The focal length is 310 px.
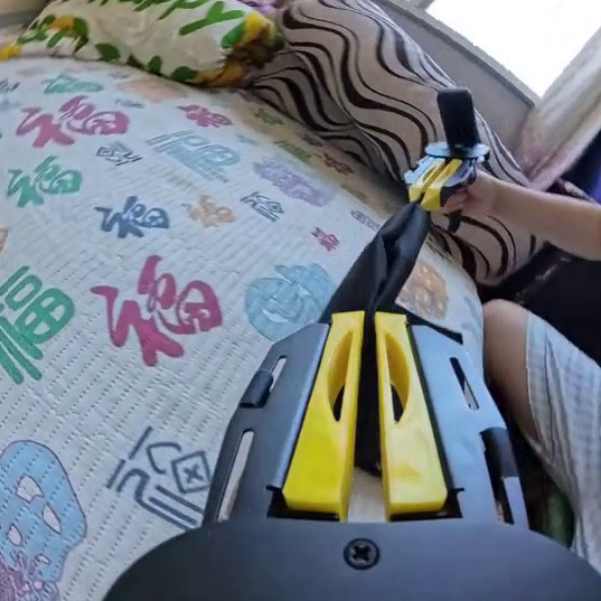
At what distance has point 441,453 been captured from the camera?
0.210 ft

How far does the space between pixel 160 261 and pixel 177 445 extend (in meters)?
0.223

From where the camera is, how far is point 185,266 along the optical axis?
393mm

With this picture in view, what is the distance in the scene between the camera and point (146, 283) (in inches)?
13.93

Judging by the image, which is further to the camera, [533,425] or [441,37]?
[441,37]

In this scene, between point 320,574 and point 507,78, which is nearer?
point 320,574

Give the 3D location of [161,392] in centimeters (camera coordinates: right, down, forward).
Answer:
(-13.6, 8.5, 28.6)

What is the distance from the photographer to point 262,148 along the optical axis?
0.746m

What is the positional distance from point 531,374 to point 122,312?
69.9 cm

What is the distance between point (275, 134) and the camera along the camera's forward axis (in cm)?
86.6

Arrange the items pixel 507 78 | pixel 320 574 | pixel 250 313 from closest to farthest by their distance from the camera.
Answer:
pixel 320 574 → pixel 250 313 → pixel 507 78

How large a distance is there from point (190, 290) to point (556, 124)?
1.355m

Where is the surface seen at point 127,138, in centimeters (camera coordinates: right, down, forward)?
(-34.5, -30.2, 52.0)

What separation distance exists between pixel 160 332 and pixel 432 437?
0.314 m

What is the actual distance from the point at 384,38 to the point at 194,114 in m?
0.615

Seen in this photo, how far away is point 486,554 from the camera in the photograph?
0.037 metres

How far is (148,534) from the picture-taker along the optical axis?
199 millimetres

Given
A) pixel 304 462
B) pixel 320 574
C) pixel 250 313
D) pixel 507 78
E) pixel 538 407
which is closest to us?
pixel 320 574

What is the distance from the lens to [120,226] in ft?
1.265

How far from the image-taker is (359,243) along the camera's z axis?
63.7 cm

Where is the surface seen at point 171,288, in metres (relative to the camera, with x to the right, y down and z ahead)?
(-0.154, -0.015, 0.365)

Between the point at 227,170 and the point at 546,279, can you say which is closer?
the point at 227,170

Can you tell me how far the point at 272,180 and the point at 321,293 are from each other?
30.8cm
